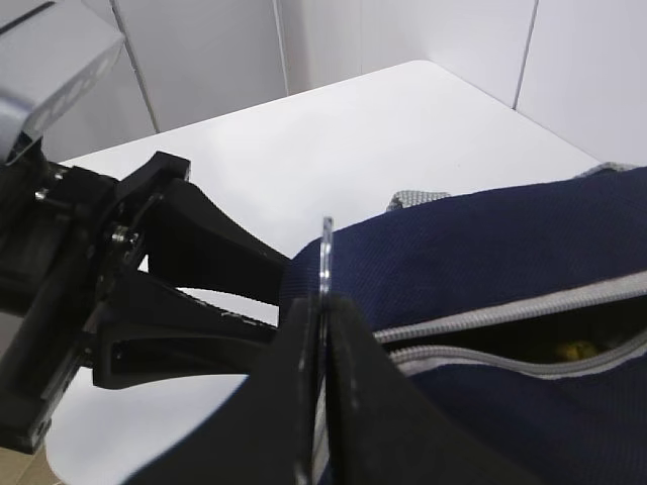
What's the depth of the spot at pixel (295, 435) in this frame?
It's 0.066 m away.

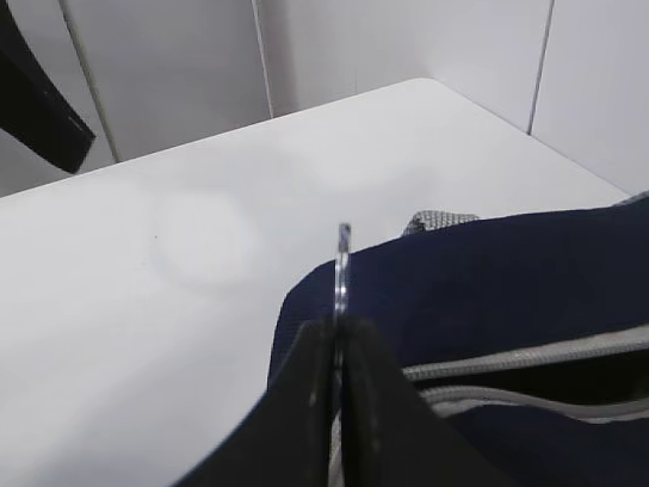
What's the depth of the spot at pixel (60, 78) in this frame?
It's 1.096 m away.

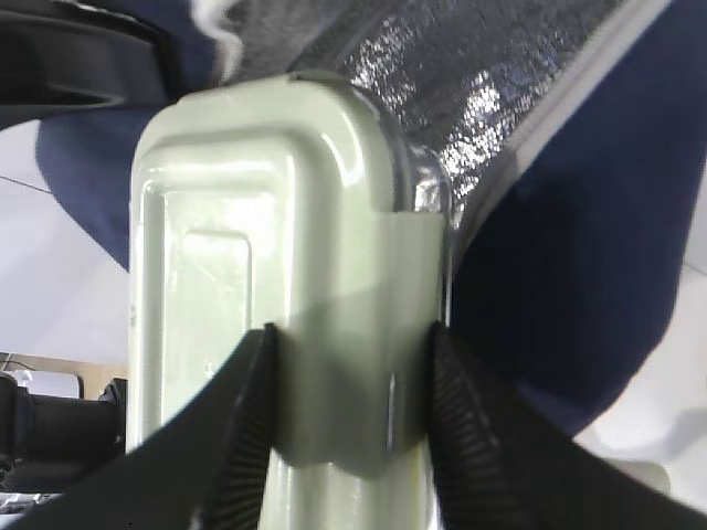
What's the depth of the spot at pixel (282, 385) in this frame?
It's 0.109 m away.

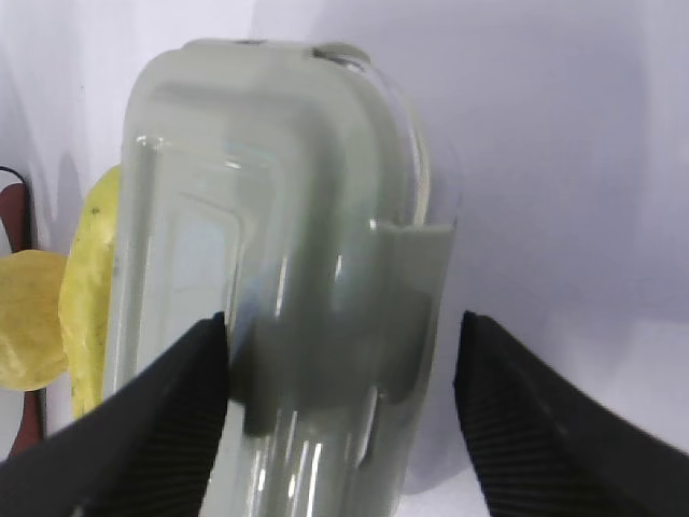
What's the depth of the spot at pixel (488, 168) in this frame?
It's 0.146 m away.

